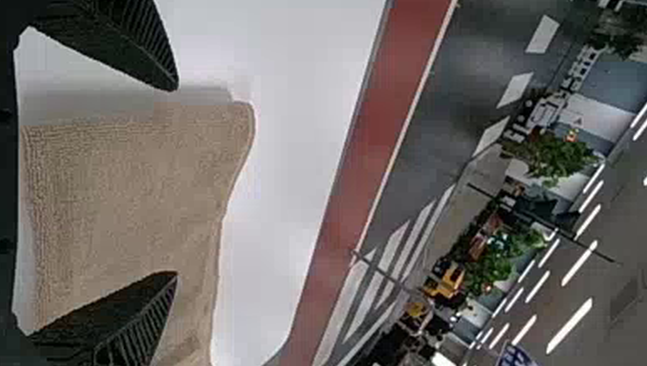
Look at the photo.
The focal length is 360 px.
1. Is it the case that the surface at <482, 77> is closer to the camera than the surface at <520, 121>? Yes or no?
Yes.
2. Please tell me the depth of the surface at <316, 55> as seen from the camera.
0.41 m.
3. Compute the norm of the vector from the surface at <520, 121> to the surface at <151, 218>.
9.59 m.
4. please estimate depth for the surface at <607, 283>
5.60 m.
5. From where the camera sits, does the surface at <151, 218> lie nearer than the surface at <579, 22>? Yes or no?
Yes.
